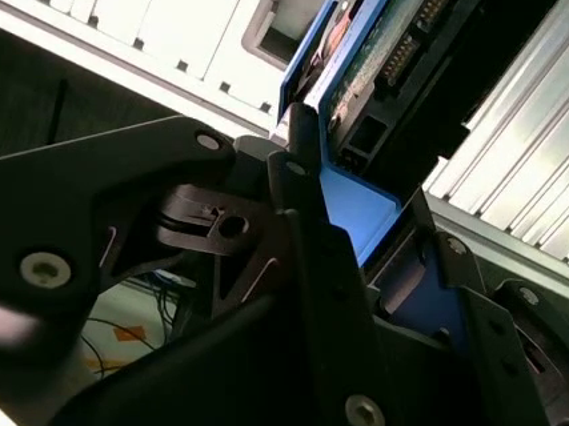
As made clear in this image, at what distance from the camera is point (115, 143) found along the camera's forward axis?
0.099m

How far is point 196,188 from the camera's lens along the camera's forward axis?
0.107 m

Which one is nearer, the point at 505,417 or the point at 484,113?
the point at 505,417

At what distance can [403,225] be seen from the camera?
5.57 inches

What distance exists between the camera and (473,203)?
517mm

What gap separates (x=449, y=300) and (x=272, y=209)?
40 mm

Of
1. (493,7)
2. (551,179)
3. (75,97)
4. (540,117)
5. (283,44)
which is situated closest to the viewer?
(493,7)

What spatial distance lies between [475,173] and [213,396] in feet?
1.568

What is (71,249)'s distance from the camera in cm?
7.4

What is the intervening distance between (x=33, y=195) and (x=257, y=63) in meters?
0.394

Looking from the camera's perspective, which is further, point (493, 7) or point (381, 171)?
point (381, 171)

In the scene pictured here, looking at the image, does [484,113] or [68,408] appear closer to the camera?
[68,408]

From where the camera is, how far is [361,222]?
0.469ft

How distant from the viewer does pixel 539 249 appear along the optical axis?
0.544m

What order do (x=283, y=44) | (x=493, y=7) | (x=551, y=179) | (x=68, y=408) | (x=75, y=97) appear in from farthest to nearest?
(x=75, y=97) > (x=551, y=179) > (x=283, y=44) > (x=493, y=7) > (x=68, y=408)

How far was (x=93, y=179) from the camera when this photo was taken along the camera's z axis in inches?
3.49

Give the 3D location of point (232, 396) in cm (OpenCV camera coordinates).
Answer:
(-0.7, 2.4, 6.8)

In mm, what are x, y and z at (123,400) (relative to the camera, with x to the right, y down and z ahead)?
(-19, 22, 63)

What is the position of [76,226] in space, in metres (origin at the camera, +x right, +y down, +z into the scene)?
(-0.030, 0.002, 0.078)

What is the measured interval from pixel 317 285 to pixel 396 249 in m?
0.060

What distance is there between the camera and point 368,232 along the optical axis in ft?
0.473

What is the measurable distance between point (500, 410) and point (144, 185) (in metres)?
0.069

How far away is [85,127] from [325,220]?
1.401 metres
